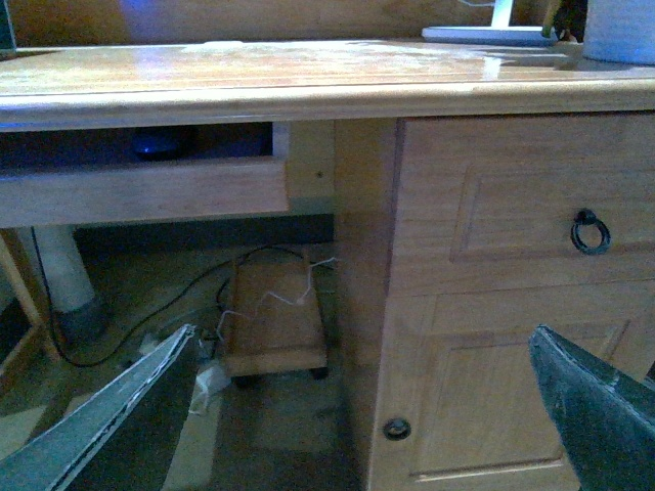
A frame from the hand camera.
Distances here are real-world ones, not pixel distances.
From the spot at pixel (x=591, y=126) to the spot at pixel (x=148, y=150) it is 15 in.
From the spot at pixel (x=587, y=188) to the spot at pixel (x=263, y=398) it is 37 in.
From the spot at pixel (x=624, y=317) to the spot at pixel (x=364, y=88) it is 17 in.
Out of the spot at pixel (x=624, y=317) and the spot at pixel (x=591, y=126), closest to the camera is the spot at pixel (x=591, y=126).
